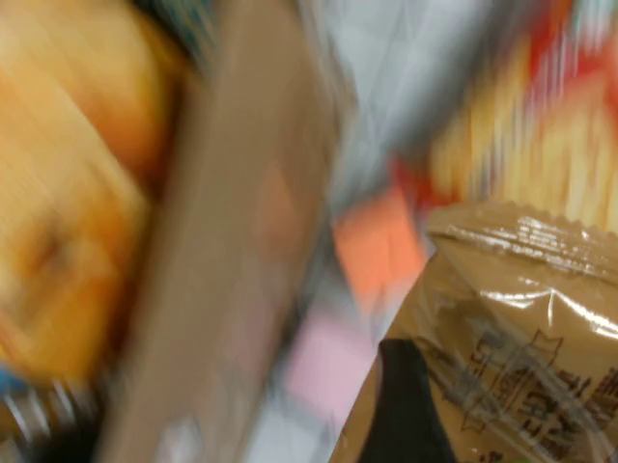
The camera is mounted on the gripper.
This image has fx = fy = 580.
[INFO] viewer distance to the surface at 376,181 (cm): 30.2
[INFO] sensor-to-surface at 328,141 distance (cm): 27.4
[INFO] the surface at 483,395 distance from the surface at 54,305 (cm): 15.7
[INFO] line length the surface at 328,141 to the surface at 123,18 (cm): 10.9
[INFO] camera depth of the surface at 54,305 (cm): 20.8
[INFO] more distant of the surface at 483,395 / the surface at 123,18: surface at 123,18
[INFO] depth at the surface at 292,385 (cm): 28.1
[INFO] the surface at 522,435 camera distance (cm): 11.1
